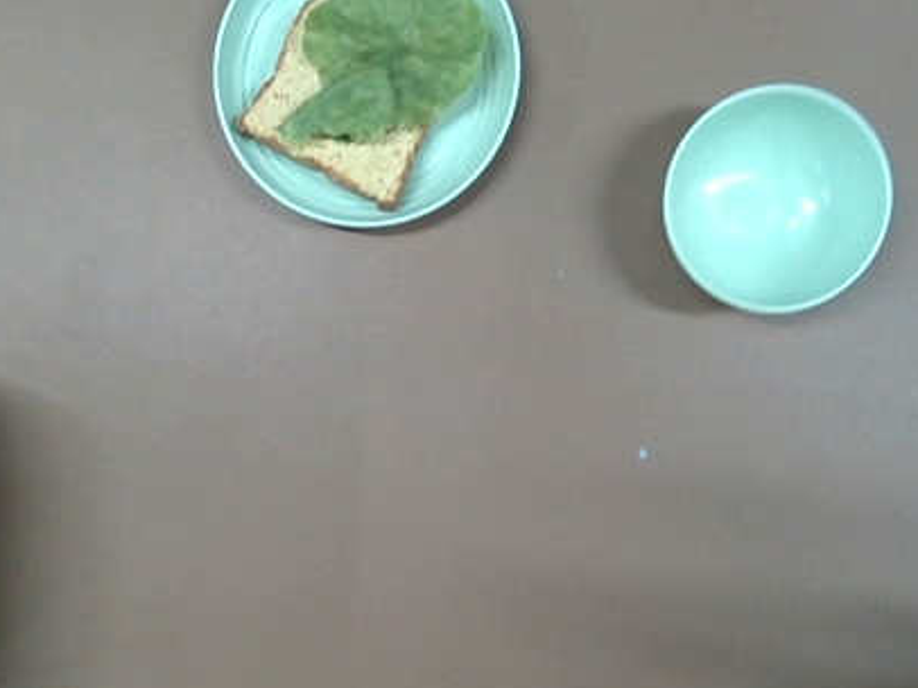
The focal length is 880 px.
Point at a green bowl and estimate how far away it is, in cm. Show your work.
Position in the image: (781, 186)
Endpoints: (777, 84), (777, 313)
Span in pixels = 313 − 84 = 229 px
True span ≈ 13.8 cm
Depth = focal length × true span ÷ span in pixels = 880 × 13.8 ÷ 229 = 53.0 cm
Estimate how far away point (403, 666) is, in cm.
61.3
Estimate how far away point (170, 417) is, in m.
0.61
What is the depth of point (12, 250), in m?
0.61
